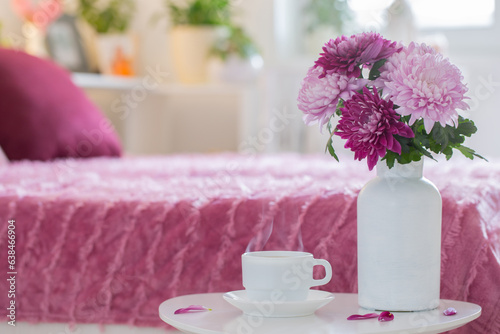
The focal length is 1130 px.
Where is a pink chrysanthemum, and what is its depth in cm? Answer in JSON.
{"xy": [424, 86], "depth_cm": 150.3}
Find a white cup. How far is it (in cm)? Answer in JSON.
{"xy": [281, 275], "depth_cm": 154.4}
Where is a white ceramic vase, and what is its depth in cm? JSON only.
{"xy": [399, 240], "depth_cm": 157.4}
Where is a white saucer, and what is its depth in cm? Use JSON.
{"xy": [279, 306], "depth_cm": 151.3}
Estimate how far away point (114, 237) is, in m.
1.898
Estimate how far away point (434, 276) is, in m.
1.580
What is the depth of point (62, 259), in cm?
190.9
